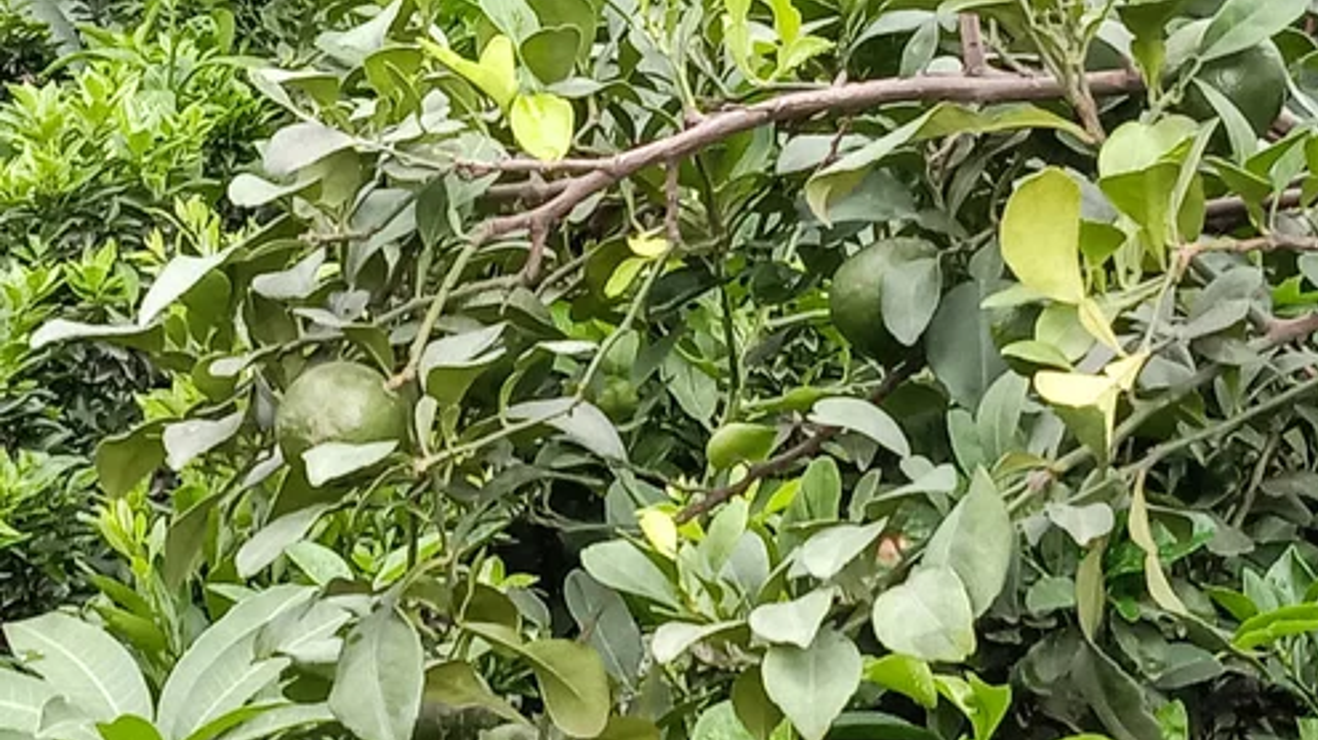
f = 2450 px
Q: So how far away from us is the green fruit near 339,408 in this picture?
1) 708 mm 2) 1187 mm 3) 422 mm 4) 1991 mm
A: 2) 1187 mm
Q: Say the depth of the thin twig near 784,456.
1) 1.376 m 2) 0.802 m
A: 1) 1.376 m
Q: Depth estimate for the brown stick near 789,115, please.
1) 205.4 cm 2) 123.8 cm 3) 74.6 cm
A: 2) 123.8 cm
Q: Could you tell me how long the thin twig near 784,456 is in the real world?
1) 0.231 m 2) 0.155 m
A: 2) 0.155 m
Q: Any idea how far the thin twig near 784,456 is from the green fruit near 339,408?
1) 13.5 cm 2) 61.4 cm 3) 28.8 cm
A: 3) 28.8 cm
